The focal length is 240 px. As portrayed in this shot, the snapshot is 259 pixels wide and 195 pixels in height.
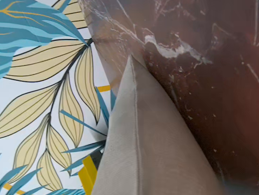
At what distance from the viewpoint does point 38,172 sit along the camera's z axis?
77.6 cm

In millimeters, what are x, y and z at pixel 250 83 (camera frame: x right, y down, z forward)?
(72, -8, 130)

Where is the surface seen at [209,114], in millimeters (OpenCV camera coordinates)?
(71, 14, 199)

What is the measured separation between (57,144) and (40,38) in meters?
0.312

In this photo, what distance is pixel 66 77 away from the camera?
0.632 metres

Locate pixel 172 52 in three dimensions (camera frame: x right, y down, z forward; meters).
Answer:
(0.040, -0.037, 0.212)

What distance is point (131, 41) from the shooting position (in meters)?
0.308

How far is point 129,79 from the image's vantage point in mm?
273

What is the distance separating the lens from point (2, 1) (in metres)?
0.489

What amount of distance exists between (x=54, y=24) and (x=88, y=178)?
36.0 cm

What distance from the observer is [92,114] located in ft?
2.421

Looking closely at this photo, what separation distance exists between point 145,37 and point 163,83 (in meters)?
0.052

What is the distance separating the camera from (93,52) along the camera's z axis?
24.44 inches

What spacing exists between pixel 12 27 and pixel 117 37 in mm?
271

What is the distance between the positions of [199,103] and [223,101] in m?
0.041

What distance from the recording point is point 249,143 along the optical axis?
0.525 feet

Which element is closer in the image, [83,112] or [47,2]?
[47,2]

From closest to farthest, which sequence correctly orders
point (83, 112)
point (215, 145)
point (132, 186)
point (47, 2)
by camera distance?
1. point (132, 186)
2. point (215, 145)
3. point (47, 2)
4. point (83, 112)

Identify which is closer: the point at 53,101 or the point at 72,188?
the point at 53,101

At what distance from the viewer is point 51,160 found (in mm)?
770

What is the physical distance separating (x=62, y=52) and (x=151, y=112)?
0.424 metres

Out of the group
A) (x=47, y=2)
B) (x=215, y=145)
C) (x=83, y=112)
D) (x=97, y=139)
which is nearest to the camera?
(x=215, y=145)

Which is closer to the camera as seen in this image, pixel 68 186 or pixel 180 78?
pixel 180 78
